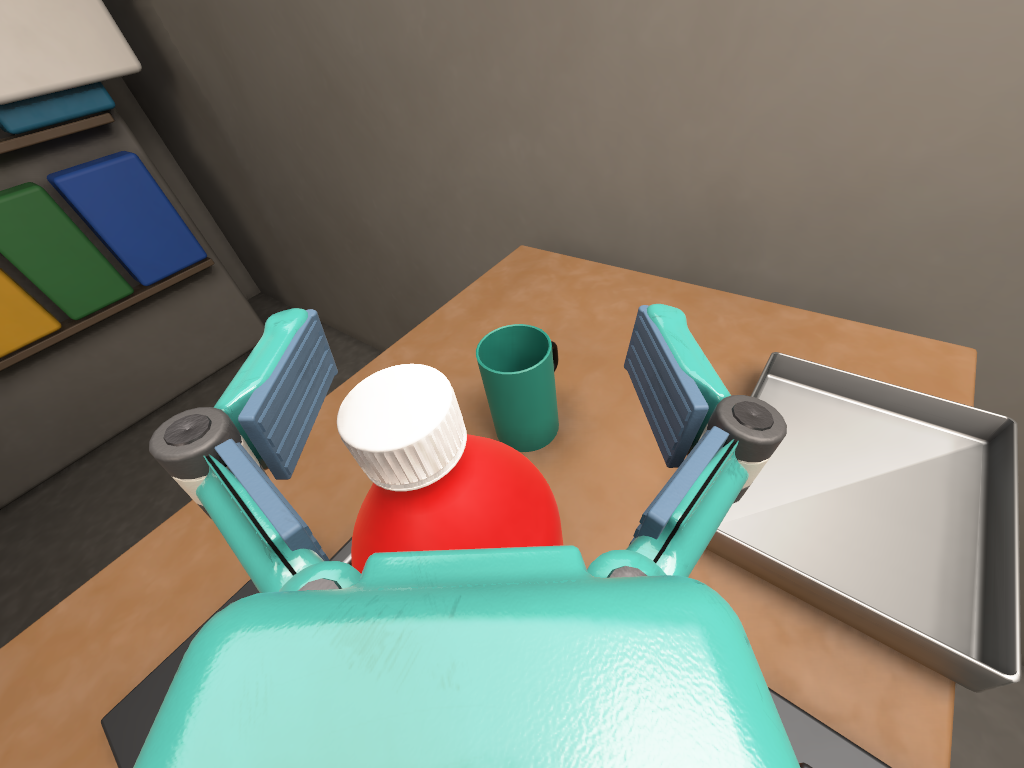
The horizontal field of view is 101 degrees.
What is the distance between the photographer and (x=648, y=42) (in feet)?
1.88

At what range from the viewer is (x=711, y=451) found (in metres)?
0.09

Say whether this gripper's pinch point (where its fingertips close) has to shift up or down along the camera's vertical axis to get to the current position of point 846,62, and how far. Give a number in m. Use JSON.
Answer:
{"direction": "up", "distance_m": 0.347}

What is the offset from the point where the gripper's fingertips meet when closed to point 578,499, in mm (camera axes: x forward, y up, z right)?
(246, -120, 70)

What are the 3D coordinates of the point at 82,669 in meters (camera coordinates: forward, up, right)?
(0.336, -0.228, -0.343)

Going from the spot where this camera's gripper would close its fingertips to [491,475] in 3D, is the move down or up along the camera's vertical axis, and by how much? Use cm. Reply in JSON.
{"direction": "down", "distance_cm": 4.9}

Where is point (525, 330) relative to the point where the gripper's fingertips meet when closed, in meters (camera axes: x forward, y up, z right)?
(0.261, 0.035, 0.022)

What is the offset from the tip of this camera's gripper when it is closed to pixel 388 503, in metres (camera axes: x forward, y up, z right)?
(0.009, -0.056, -0.033)

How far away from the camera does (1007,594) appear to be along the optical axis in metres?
0.26

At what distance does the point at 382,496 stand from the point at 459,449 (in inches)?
1.38

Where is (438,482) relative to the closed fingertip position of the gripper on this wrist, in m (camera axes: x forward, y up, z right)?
(0.001, -0.047, -0.014)

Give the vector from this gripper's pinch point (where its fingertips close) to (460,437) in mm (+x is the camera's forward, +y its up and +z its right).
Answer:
(0, -32, -7)

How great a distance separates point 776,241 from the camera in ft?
2.07

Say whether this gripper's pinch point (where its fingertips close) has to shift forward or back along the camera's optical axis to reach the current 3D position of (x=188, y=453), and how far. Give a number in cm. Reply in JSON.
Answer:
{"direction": "back", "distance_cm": 5.1}

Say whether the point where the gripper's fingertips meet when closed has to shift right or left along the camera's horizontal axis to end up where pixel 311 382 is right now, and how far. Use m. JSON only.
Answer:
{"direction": "left", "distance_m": 0.048}

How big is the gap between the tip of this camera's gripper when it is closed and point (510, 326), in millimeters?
263

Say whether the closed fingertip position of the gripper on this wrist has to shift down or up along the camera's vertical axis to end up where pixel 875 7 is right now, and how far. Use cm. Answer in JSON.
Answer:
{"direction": "up", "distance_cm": 37.6}

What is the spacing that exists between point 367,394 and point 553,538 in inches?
3.67

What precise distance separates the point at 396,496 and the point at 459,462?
0.02 m

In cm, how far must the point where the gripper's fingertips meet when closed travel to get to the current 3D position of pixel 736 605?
29.9
